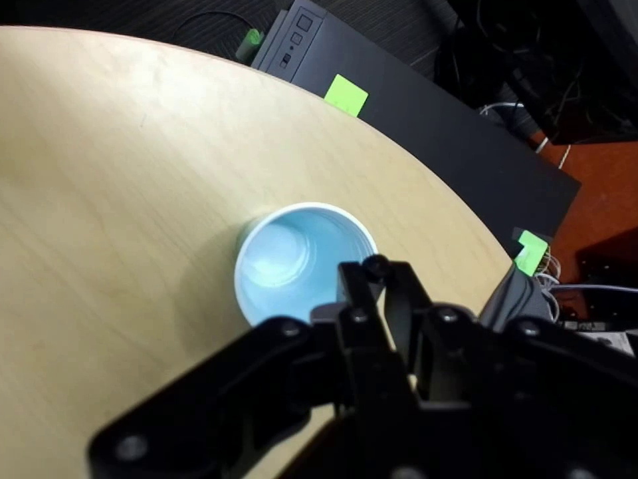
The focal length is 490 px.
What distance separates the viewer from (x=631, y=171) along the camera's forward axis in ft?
5.022

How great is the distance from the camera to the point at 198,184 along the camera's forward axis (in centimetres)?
40.0

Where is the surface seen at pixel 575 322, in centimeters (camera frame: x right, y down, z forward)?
(74.8, 24.3, 148.7)

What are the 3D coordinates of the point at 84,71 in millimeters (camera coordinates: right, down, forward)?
(-177, -127, 358)

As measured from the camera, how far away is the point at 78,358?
15.31 inches

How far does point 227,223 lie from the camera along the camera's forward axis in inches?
16.27

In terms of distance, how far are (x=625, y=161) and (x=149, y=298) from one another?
1.562 metres

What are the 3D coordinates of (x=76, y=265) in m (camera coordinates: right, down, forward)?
(-0.194, 0.020, 0.377)

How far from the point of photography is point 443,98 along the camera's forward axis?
714 millimetres

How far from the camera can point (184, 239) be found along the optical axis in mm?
403

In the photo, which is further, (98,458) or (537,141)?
(537,141)

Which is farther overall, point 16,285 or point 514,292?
point 514,292

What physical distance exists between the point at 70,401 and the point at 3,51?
277 mm

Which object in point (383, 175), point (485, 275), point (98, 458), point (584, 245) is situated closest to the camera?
point (98, 458)

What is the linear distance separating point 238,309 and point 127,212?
0.127 metres

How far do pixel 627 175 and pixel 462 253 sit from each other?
1.304m

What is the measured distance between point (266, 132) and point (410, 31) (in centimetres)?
97.2

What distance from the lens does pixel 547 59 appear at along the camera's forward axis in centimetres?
125.8

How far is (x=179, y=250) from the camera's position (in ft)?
1.321

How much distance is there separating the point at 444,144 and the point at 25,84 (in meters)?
0.549

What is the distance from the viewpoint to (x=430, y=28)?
1.259 meters

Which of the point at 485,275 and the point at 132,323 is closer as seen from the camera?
the point at 132,323

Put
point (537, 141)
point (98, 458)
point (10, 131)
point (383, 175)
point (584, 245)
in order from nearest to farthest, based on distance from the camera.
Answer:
point (98, 458)
point (10, 131)
point (383, 175)
point (537, 141)
point (584, 245)
